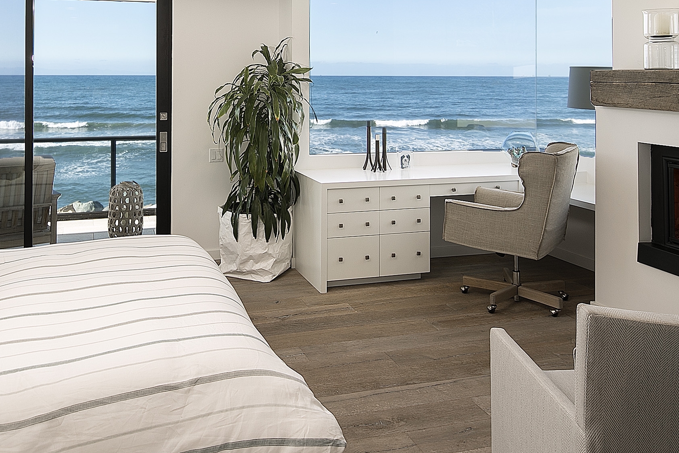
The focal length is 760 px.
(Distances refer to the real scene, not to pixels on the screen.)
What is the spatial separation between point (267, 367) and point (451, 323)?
2538 millimetres

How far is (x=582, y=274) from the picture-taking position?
614cm

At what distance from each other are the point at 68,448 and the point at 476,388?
2.18 metres

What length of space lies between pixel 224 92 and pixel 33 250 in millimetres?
2443

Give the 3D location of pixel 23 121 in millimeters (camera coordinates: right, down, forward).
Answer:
(-2398, -794, 5558)

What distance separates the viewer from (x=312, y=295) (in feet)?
17.7

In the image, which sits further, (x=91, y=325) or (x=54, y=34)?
(x=54, y=34)

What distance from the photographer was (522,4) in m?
6.86

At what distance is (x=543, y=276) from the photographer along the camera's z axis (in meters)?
6.09

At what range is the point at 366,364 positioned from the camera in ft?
13.2

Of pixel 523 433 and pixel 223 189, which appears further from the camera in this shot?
pixel 223 189

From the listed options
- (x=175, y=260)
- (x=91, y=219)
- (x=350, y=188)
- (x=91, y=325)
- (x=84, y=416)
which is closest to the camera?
(x=84, y=416)

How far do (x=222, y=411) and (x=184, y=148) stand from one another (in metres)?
3.88

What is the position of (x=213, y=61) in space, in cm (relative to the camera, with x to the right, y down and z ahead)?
(-100, -129, 591)

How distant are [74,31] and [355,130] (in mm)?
2459

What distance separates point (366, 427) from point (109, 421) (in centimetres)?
137

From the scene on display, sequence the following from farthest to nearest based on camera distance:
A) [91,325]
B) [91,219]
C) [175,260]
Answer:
1. [91,219]
2. [175,260]
3. [91,325]

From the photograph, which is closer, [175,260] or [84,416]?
[84,416]

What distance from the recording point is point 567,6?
6448mm

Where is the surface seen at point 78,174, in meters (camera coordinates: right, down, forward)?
(-2.18, -0.43, 6.14)

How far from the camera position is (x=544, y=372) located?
2302mm

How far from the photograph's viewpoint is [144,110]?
621cm

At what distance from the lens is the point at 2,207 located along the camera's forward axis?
221 inches
